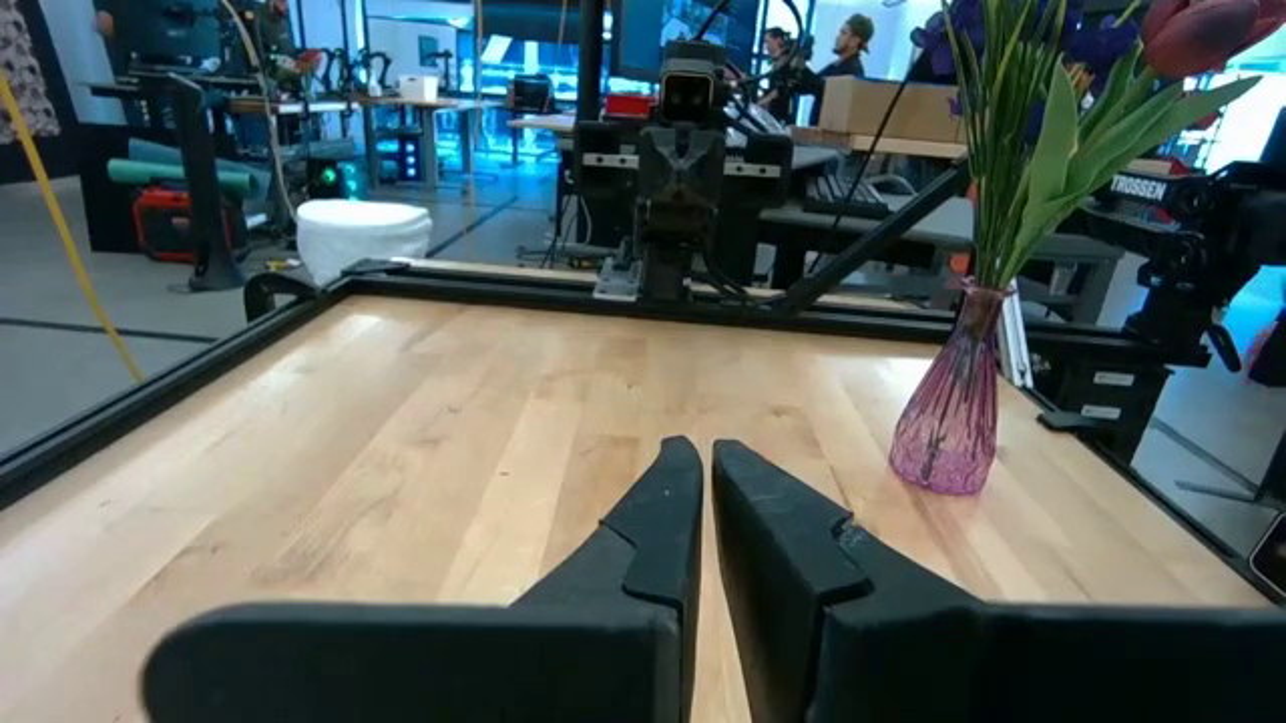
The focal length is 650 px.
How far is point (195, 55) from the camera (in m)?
3.966
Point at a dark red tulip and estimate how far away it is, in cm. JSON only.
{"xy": [1198, 31], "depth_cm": 31.8}
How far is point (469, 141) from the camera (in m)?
5.046
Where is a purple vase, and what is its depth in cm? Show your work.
Position in the image: (945, 434)
Opposite edges: (929, 489), (994, 292)
Apparent span = √((994 - 929)² + (489 - 292)²) = 207 px
Physical span ≈ 14.3 cm
Depth = focal length · physical span / apparent span = 650 · 14.3 / 207 = 44.9 cm
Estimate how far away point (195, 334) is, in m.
2.819
